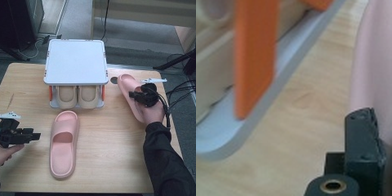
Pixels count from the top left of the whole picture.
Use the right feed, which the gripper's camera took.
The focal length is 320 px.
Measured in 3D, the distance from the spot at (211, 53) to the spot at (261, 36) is 3 centimeters.
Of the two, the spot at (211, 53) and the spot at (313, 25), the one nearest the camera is the spot at (211, 53).
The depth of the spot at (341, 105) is 22 centimeters.
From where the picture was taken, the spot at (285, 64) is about 24 centimeters away.
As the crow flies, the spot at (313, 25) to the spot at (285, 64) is 4 centimeters.
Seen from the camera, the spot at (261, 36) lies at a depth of 21 centimeters.
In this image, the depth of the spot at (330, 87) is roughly 23 centimeters.
